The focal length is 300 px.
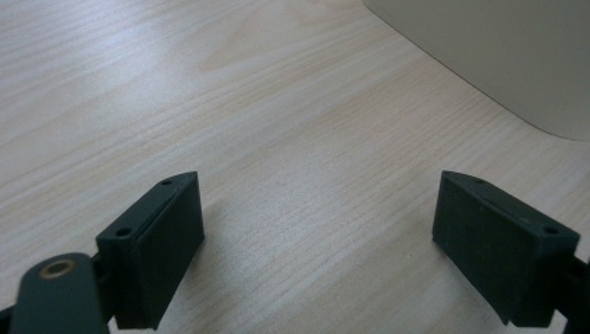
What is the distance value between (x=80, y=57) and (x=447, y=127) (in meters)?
0.174

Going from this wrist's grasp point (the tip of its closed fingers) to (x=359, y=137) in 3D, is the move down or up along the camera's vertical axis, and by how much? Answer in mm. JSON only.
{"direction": "up", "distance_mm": 20}

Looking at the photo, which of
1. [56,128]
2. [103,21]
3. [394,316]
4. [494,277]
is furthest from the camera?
[103,21]

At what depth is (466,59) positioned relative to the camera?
0.438 ft

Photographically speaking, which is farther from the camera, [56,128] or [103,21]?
[103,21]

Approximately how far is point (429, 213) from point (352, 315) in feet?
0.148

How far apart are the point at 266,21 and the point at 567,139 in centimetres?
14.9

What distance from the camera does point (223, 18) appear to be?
16.1 cm

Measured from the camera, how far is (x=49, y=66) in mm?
143

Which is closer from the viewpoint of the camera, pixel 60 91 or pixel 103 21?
pixel 60 91

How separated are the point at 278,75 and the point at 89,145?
8.5cm

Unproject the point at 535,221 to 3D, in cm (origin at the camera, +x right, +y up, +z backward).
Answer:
(5.1, -1.2, -6.4)

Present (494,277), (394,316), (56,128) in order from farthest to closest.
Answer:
(56,128) → (394,316) → (494,277)

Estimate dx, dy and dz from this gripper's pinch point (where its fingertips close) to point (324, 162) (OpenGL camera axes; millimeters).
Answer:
(2, 9, -5)

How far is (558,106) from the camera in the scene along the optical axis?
11.6cm

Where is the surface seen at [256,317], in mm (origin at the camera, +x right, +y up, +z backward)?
(-12, -46, -92)

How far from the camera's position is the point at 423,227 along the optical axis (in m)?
0.106

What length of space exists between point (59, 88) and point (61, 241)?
75 mm

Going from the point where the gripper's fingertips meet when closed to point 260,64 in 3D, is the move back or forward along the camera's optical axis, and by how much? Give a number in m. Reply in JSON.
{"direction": "forward", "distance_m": 0.031}

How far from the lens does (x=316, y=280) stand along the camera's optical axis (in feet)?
0.319

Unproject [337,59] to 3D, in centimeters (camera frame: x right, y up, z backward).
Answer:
(2.1, 5.3, -14.7)

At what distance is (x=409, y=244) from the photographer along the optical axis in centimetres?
10.3

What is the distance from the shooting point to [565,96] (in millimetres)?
112

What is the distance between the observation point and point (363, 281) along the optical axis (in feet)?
0.318

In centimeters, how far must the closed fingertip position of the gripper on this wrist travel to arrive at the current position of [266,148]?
2.7

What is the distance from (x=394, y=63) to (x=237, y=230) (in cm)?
10.7

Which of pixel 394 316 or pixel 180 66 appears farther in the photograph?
pixel 180 66
